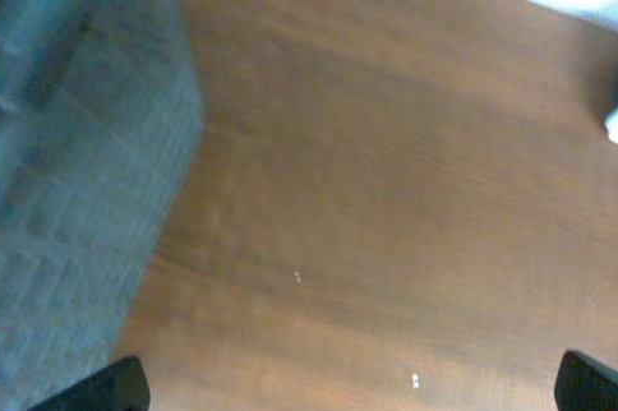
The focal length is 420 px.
Should the jaws be shifted right to match up with the grey basket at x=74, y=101?
A: Yes B: No
B
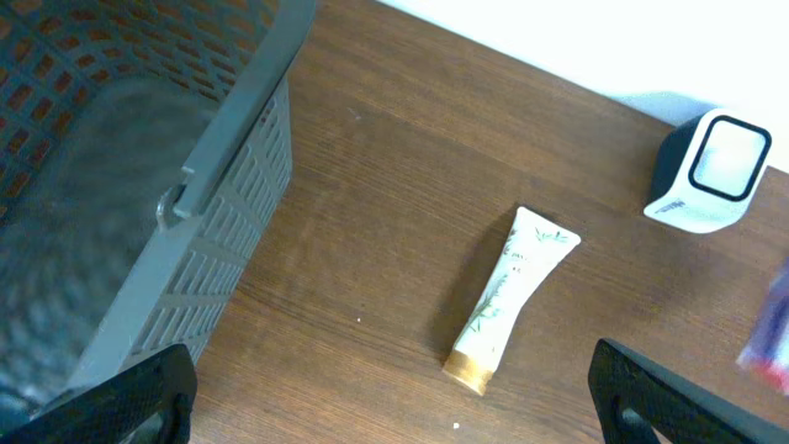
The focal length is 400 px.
Should the jaws be shifted right to match up with the white tube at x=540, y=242?
A: Yes B: No
A
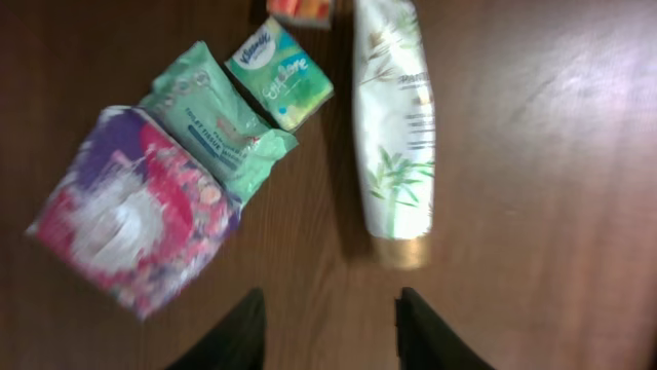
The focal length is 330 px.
Should the jaws be shifted right to match up with the tube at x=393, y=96?
A: Yes B: No
A
